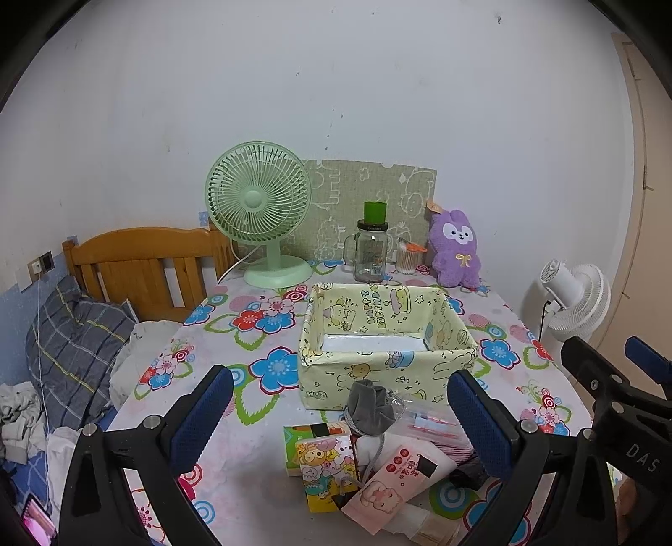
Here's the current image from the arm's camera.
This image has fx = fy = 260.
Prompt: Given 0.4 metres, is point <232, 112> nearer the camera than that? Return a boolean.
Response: False

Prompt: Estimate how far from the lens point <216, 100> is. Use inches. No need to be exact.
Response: 20

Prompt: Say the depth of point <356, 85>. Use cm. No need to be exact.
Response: 51

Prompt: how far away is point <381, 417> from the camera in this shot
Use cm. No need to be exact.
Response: 22

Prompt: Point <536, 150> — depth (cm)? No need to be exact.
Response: 55

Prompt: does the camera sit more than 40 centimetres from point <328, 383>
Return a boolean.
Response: False

